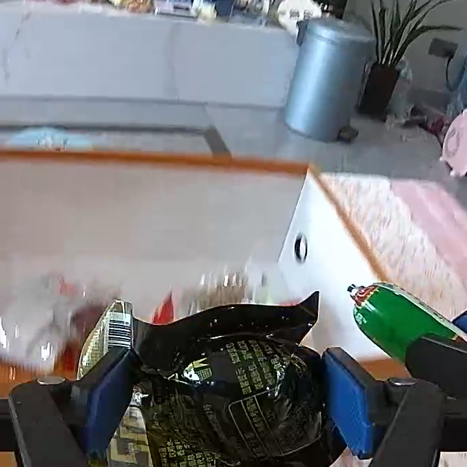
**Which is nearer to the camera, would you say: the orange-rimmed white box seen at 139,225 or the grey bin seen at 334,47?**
The orange-rimmed white box is nearer.

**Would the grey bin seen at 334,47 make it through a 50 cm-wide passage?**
yes

